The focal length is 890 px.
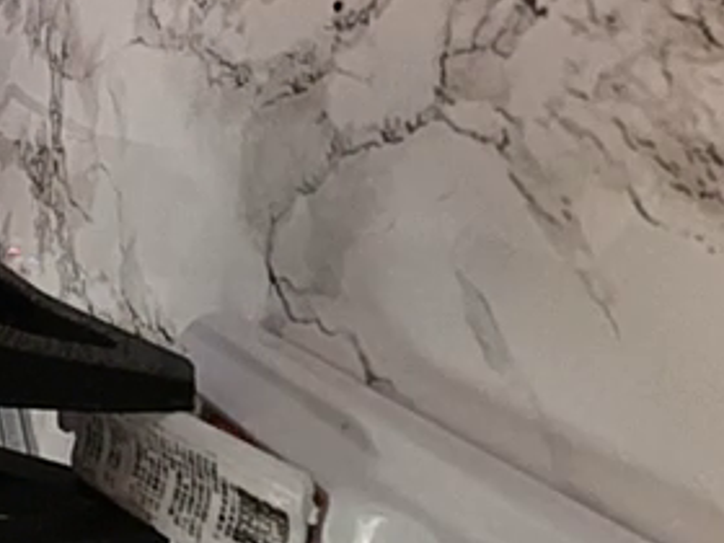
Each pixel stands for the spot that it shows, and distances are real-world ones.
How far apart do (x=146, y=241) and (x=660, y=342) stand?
0.596ft

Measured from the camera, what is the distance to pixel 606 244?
125mm

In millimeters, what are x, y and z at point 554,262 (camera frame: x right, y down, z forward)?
(29, -2, 133)

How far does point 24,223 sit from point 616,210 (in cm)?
32.0

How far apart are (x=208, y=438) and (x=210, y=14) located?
15.1 centimetres

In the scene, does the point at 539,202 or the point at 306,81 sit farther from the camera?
the point at 306,81

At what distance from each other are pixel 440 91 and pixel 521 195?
31 millimetres

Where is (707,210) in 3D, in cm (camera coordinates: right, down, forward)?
(4.6, -0.9, 11.2)

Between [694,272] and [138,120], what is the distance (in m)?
0.214

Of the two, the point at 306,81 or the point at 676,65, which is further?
the point at 306,81

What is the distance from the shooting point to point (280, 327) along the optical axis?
0.634 ft

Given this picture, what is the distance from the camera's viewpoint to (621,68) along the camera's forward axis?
0.128 m

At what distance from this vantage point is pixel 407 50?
0.561ft

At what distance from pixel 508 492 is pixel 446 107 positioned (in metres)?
0.073

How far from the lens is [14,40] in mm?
478

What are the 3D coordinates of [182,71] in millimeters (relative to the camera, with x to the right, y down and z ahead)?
(-54, -60, 259)

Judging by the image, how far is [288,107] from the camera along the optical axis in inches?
8.08

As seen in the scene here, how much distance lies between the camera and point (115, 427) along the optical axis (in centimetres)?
15.4

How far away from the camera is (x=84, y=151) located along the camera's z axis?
0.328 m

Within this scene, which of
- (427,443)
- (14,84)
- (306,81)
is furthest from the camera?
(14,84)

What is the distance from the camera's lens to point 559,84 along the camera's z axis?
137mm

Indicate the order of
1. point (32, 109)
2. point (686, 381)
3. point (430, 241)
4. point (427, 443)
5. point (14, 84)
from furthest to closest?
point (14, 84) > point (32, 109) > point (430, 241) > point (427, 443) > point (686, 381)

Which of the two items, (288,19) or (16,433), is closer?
(288,19)
